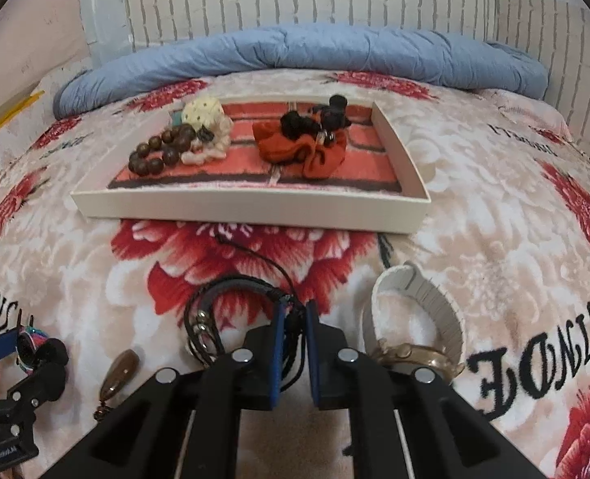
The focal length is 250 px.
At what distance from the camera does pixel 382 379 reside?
63mm

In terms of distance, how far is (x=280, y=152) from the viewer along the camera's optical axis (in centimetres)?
22.2

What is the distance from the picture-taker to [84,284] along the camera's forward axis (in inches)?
6.01

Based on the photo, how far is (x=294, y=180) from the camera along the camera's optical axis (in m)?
0.226

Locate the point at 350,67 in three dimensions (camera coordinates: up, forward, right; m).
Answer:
(0.504, 0.596, 0.163)

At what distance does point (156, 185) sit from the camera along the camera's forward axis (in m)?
0.229

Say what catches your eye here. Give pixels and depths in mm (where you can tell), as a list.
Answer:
- white-strapped watch [419, 313]: 141 mm
- rolled blue quilt [293, 53]: 578 mm
- black cord bracelet [215, 300]
- brown bead bracelet [163, 154]
- white tray [252, 213]: 180 mm
- orange scrunchie [301, 150]: 219 mm

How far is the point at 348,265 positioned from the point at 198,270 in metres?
0.104

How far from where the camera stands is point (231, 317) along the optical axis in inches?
5.61

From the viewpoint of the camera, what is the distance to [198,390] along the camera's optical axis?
0.062 m

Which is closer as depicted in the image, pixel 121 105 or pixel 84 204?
pixel 84 204

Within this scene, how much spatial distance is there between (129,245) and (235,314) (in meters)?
0.119

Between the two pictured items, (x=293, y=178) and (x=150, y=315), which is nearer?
(x=150, y=315)

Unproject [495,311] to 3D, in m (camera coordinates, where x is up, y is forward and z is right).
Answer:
(-0.051, 0.132, 0.144)

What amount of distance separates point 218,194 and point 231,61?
677mm

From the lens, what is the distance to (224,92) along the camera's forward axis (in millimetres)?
461

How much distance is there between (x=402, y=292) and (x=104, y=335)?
0.207 meters

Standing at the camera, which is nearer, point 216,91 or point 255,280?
point 255,280
